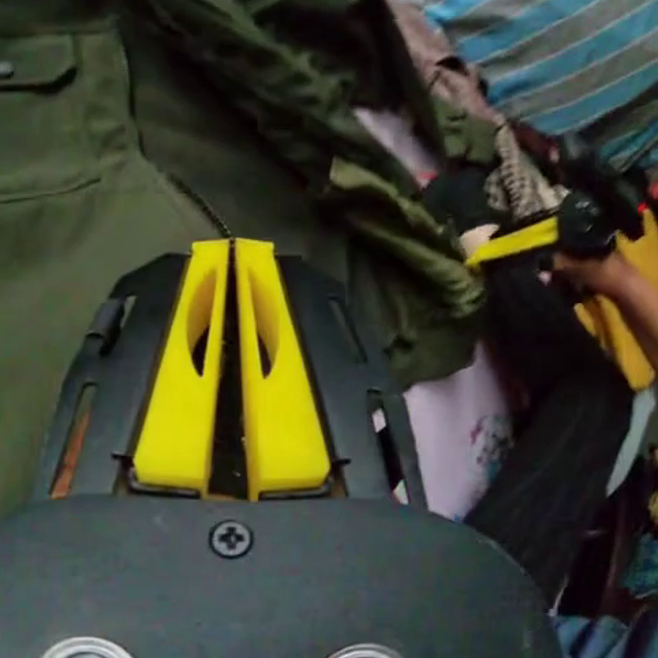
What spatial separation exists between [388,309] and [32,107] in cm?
41.3

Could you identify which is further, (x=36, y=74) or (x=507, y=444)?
(x=507, y=444)

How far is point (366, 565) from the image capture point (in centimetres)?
5.5

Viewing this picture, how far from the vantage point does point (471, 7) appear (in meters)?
0.765

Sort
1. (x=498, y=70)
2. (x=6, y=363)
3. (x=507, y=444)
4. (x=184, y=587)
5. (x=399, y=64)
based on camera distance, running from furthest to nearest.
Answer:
(x=498, y=70) > (x=507, y=444) > (x=399, y=64) > (x=6, y=363) > (x=184, y=587)

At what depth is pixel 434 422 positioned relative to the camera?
525 millimetres

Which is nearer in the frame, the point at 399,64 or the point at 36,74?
the point at 36,74

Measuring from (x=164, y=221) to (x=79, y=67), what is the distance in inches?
6.90

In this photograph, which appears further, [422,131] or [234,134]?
[422,131]

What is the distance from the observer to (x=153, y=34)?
0.289 metres

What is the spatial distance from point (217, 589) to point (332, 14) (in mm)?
602

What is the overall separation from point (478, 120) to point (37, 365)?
0.780 m

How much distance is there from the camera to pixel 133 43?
0.273 metres

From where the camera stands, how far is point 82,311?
228mm

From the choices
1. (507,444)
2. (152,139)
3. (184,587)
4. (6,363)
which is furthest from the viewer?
(507,444)

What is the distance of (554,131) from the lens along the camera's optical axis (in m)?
0.926

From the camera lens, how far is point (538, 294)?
1.730 ft

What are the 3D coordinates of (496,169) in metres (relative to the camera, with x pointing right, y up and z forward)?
(0.393, 0.330, 0.793)

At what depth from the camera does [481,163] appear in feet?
2.243

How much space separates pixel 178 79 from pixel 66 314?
26.2 cm

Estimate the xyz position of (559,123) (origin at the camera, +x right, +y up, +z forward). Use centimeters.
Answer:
(68.8, 51.9, 90.6)

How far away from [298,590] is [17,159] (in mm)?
318

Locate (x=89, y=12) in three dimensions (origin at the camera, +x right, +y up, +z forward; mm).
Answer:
(-222, 311, 239)
